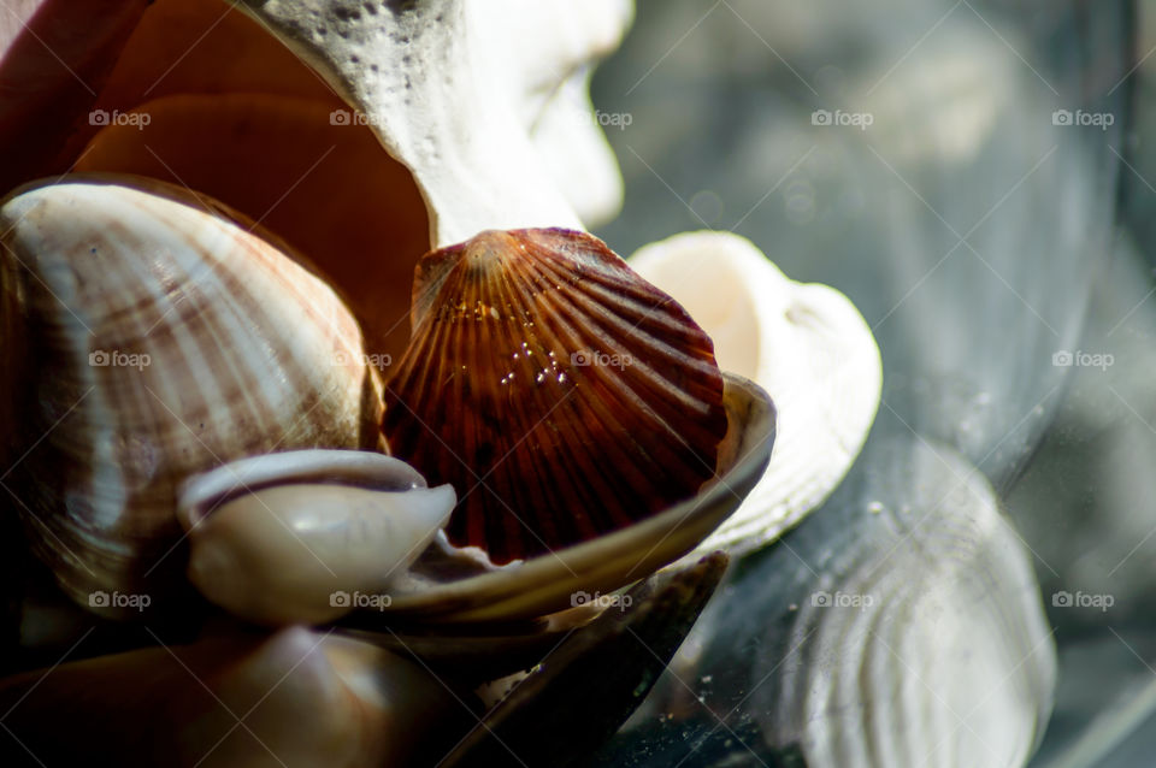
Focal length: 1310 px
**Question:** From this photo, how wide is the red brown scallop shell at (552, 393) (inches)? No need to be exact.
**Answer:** 1

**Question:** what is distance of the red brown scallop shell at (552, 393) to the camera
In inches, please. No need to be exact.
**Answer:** 4

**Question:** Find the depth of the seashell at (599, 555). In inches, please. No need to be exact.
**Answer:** 4

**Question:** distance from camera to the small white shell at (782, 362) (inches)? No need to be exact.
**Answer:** 6

